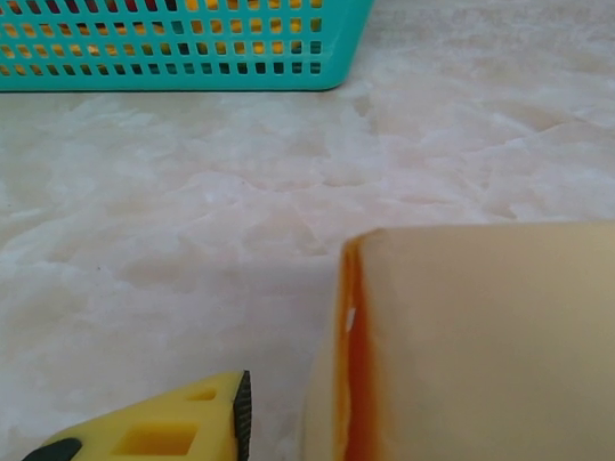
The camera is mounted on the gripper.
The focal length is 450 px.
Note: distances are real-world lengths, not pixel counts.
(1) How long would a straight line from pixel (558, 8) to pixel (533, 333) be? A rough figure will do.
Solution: 31 cm.
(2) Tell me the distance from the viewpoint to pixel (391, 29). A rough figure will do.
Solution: 34 cm.
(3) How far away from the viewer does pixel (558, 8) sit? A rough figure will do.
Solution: 37 cm.
